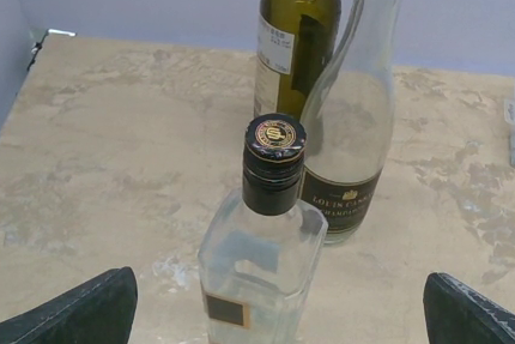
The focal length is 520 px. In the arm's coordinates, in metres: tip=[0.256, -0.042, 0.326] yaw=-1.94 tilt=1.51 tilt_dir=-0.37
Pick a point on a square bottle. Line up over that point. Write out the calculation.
Square bottle: pixel (260, 289)
Spot straight below the gripper: below the image
Error right in the image ≈ -0.003 m
Error up in the image ≈ 0.069 m
Image right, in the arm's axes = (cos(yaw), sin(yaw)) = (cos(-1.94), sin(-1.94)) = (-0.361, -0.933)
Image up, in the arm's axes = (-sin(yaw), cos(yaw)) = (0.933, -0.361)
Move = error right · image right + error up · image up = -0.003 · (-0.361, -0.933) + 0.069 · (0.933, -0.361) = (0.065, -0.022) m
Goal = tip + move = (0.256, -0.042) + (0.065, -0.022) = (0.321, -0.064) m
Distance to move = √(0.065² + (-0.022)²) = 0.069 m
Lined up to begin with (within 0.02 m)? 0.069 ≥ 0.02, so no
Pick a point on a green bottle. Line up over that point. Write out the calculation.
Green bottle: pixel (297, 18)
Spot straight below the gripper: below the image
Error right in the image ≈ 0.014 m
Error up in the image ≈ 0.327 m
Image right, in the arm's axes = (cos(yaw), sin(yaw)) = (cos(-1.94), sin(-1.94)) = (-0.361, -0.933)
Image up, in the arm's axes = (-sin(yaw), cos(yaw)) = (0.933, -0.361)
Move = error right · image right + error up · image up = 0.014 · (-0.361, -0.933) + 0.327 · (0.933, -0.361) = (0.300, -0.131) m
Goal = tip + move = (0.256, -0.042) + (0.300, -0.131) = (0.556, -0.173) m
Distance to move = √(0.300² + (-0.131)²) = 0.327 m
Lined up to begin with (within 0.02 m)? 0.327 ≥ 0.02, so no
